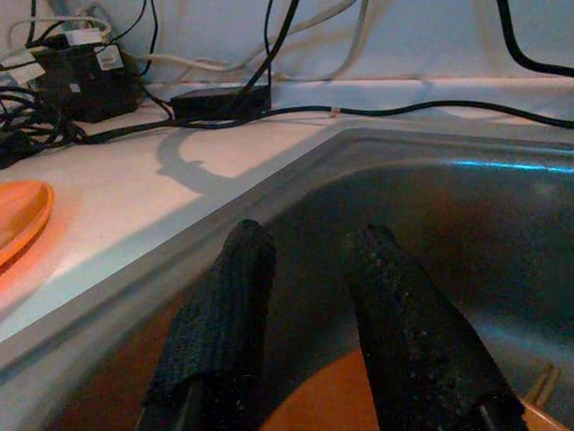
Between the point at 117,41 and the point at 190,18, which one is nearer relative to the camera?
the point at 190,18

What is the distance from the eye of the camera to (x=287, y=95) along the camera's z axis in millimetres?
458

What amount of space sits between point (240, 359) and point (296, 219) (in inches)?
7.91

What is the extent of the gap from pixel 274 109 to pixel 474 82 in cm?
23.4

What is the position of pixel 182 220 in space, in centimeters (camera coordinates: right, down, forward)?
(-7.2, 0.5, 24.8)

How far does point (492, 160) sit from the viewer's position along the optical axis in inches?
10.96

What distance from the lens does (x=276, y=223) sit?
24.6 centimetres

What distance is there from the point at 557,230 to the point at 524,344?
4.29 inches

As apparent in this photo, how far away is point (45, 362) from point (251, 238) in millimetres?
119

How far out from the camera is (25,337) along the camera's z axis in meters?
0.16

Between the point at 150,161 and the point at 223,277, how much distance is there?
330mm

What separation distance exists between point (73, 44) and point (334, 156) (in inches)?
18.97

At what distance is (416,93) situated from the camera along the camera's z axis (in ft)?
1.23

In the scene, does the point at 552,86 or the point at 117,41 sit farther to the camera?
the point at 117,41

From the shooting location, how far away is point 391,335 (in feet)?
0.22

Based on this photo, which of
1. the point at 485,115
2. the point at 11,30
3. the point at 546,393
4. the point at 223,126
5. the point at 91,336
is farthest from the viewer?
the point at 11,30

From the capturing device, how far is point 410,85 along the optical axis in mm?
377

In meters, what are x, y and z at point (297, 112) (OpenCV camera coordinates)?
(0.014, -0.126, 0.452)

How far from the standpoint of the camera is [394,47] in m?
0.37

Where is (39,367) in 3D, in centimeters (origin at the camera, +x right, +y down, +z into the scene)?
(-9.9, 6.2, 14.4)

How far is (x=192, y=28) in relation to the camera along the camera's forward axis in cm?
50.8

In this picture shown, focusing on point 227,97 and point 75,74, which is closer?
point 227,97

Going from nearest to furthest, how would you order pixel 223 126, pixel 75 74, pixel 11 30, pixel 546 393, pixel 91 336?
pixel 91 336 → pixel 546 393 → pixel 223 126 → pixel 75 74 → pixel 11 30
